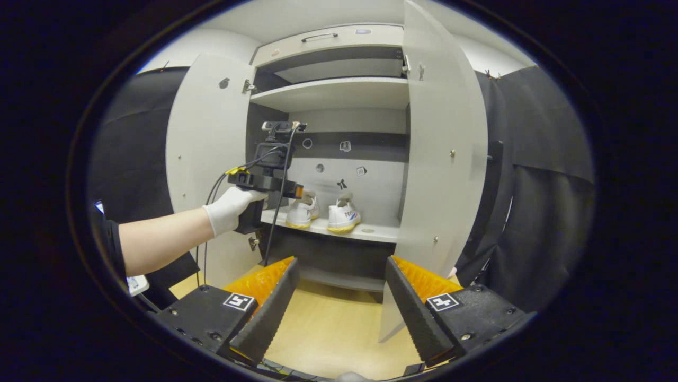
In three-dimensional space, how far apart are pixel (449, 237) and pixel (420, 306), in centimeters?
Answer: The distance is about 8.4 centimeters.
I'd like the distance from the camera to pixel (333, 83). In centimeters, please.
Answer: The depth is 34.6 centimeters.
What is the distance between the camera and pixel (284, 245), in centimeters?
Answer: I'd say 64.4 centimeters.
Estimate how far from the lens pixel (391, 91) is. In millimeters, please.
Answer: Close to 376 millimeters.
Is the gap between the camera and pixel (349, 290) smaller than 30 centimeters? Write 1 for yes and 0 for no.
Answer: 0
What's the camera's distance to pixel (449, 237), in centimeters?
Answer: 12.6 centimeters or so.
